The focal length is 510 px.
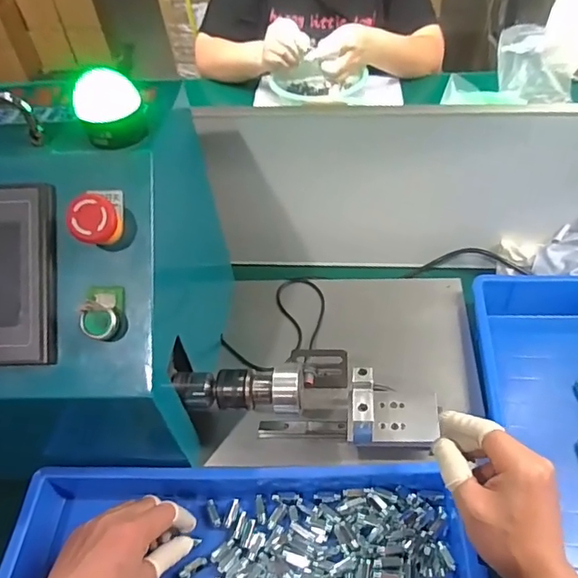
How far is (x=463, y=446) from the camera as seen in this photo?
16.27 inches

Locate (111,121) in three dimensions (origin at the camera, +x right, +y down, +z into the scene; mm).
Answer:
(-142, -131, 462)

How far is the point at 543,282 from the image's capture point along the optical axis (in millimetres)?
624

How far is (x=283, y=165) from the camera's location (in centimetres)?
68.2

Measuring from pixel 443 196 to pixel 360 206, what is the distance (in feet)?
0.37

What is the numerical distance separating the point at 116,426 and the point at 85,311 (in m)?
0.18

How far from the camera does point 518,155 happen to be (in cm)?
65.4

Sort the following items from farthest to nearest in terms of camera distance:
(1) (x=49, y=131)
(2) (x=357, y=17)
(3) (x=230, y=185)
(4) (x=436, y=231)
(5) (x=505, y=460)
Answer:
(2) (x=357, y=17) > (4) (x=436, y=231) > (3) (x=230, y=185) > (1) (x=49, y=131) > (5) (x=505, y=460)

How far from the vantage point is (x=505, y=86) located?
3.237 feet

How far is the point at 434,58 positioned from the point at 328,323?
0.76 m

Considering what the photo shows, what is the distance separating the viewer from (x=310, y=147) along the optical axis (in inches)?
26.74

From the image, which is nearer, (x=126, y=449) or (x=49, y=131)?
(x=49, y=131)

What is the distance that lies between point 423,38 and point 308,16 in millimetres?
255

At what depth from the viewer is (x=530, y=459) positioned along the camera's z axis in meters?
0.35

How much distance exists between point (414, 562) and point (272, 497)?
0.15 metres

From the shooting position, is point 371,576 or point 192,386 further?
point 192,386

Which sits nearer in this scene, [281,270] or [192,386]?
[192,386]

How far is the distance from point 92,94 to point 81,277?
143mm

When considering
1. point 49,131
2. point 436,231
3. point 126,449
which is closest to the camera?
point 49,131

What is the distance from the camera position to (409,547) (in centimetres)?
43.5

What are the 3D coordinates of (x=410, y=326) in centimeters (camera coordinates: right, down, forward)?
(15.3, 5.0, 62.6)

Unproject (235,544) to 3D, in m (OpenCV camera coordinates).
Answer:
(-0.051, 0.249, 0.466)

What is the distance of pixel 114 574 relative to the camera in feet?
1.26
